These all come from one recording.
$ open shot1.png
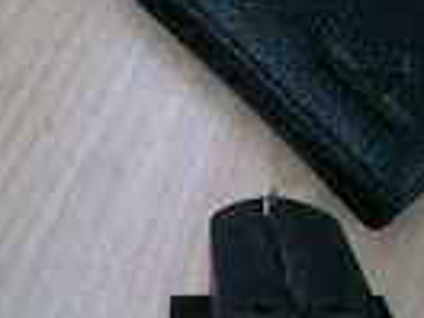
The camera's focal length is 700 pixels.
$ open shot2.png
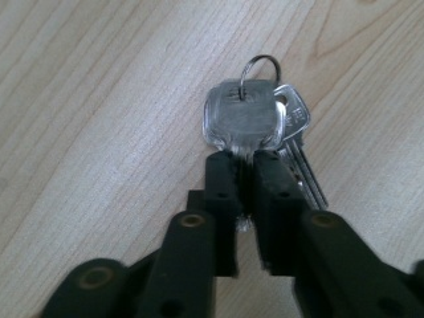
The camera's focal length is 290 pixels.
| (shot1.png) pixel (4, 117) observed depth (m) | 0.17 |
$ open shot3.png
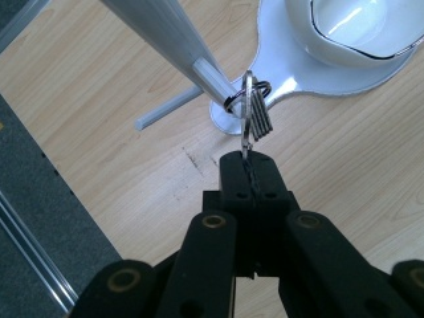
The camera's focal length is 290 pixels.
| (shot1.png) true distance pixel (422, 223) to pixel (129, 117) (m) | 0.08 |
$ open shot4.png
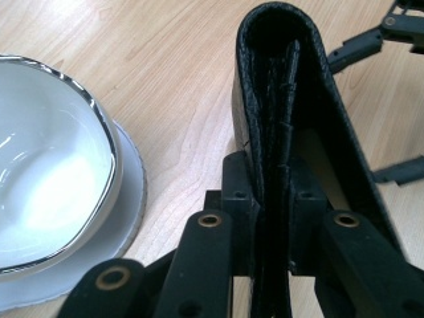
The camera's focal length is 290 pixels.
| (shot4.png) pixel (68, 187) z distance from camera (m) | 0.24 |
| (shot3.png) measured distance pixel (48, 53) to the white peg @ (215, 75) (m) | 0.33 |
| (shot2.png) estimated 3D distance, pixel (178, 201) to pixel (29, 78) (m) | 0.08 |
